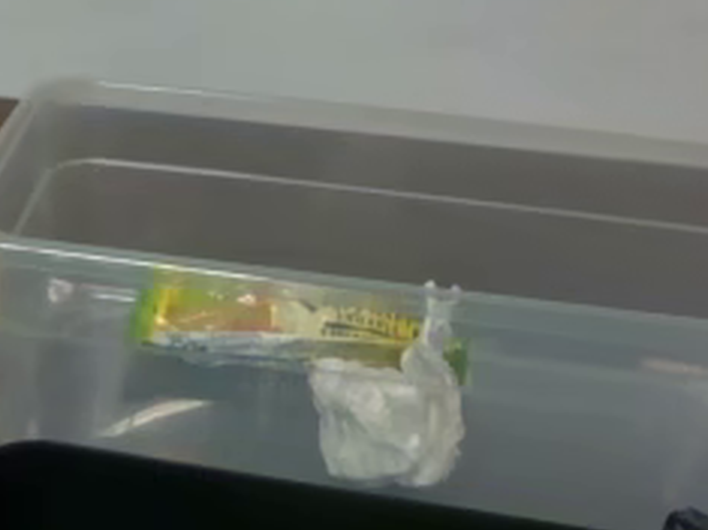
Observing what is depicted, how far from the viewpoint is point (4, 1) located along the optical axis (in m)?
0.55

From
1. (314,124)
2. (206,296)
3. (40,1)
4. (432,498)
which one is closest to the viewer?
(206,296)

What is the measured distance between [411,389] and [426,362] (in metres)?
0.01

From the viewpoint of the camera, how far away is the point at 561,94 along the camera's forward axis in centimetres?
60.9

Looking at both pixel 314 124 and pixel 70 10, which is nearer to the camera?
pixel 314 124

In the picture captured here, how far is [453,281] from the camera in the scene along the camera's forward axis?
0.41 meters

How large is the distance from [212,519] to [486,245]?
0.17 meters

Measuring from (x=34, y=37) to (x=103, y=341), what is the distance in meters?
0.35

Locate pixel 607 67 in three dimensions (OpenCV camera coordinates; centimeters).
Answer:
(14.1, -11.4, 60.2)

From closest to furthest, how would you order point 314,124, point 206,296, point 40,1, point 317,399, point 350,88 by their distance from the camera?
point 206,296
point 317,399
point 314,124
point 40,1
point 350,88

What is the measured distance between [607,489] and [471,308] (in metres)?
0.10

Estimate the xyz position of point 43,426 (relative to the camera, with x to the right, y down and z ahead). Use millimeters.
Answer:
(-97, 51, 297)

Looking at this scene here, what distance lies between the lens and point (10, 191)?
0.30m

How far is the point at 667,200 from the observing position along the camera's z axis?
0.41 meters

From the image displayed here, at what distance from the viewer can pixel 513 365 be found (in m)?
0.30

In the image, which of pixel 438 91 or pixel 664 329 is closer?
pixel 664 329

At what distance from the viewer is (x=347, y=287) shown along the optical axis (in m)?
0.27

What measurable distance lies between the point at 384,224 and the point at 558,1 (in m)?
0.25

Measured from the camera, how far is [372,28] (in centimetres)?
57.7

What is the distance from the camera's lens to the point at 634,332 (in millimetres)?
296

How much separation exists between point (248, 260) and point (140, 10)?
23.2cm

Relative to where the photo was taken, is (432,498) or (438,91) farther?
(438,91)

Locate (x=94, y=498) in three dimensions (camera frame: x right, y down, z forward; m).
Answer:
(-0.076, 0.069, 0.279)
